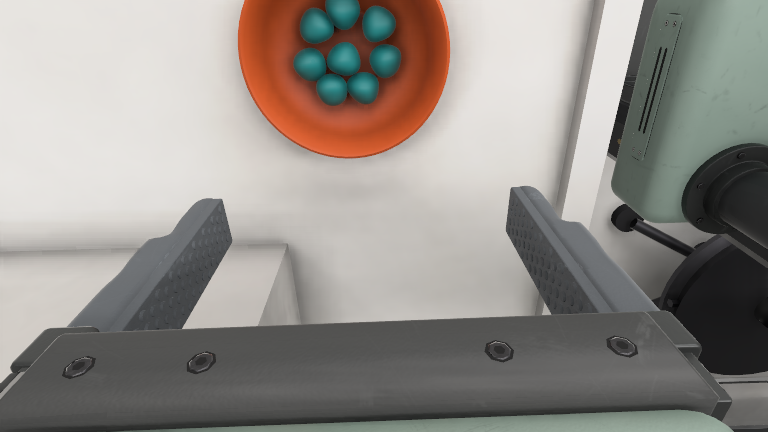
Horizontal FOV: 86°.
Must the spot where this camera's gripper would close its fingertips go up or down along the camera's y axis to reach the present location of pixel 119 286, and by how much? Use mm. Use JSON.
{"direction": "down", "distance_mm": 19}

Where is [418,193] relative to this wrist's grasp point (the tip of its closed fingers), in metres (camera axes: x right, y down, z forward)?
(0.036, -0.018, 0.184)

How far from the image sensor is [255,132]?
32.1 cm

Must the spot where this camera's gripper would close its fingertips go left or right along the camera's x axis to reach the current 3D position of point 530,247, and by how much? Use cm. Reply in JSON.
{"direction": "right", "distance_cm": 5.5}

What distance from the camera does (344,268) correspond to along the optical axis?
38.3 cm

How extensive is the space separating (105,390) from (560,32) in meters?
0.321

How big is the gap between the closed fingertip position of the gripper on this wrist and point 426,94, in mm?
141

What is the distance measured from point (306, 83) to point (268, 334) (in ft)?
0.818

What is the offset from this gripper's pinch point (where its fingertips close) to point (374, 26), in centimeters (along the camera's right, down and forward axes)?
(0.0, -12.0, 9.7)

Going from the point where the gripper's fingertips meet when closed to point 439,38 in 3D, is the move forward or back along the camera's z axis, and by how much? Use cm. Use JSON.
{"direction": "forward", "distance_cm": 9.0}

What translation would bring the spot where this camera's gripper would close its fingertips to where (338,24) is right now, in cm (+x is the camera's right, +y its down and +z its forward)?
(-2.3, -12.2, 10.0)

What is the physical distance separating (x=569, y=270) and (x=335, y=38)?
23.6 cm

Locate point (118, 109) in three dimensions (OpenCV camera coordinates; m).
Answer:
(-0.201, -0.081, 0.312)

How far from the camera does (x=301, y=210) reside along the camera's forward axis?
354 mm

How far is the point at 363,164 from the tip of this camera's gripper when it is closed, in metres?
0.176

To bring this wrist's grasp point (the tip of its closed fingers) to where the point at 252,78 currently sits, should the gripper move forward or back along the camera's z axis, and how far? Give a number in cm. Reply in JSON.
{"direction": "forward", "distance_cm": 9.7}

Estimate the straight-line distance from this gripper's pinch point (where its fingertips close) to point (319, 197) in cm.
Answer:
19.1

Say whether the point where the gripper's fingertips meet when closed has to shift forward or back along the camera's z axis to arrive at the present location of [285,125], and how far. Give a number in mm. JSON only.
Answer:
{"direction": "forward", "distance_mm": 113}

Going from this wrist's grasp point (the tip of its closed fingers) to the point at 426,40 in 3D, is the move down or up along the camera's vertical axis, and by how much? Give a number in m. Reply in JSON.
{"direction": "up", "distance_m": 0.115}

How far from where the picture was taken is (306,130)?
287 mm
